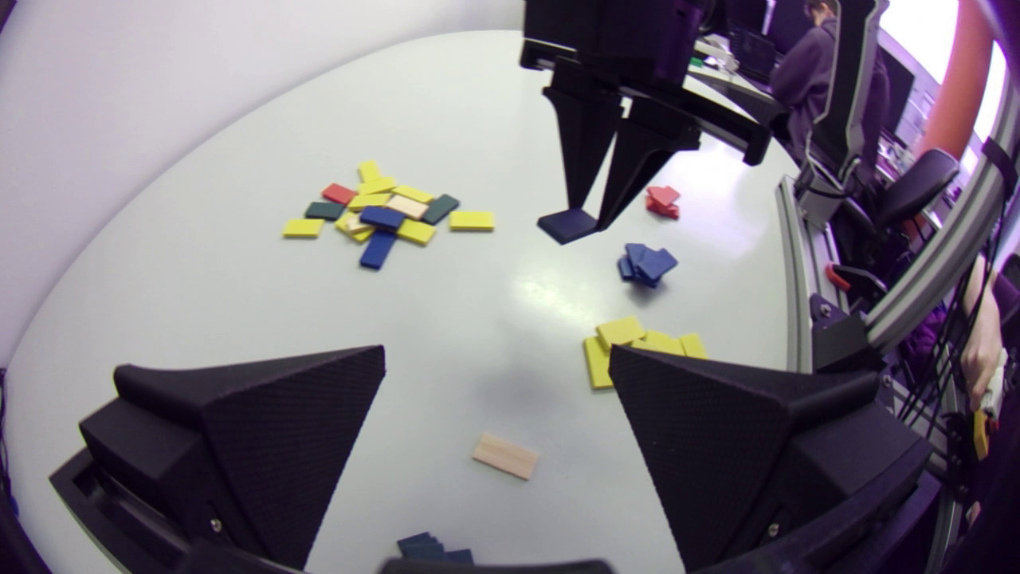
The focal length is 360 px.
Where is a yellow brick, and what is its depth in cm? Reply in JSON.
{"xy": [465, 220], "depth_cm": 34.7}
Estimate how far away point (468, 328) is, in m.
0.277
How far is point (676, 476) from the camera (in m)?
0.067
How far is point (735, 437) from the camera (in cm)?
5.0
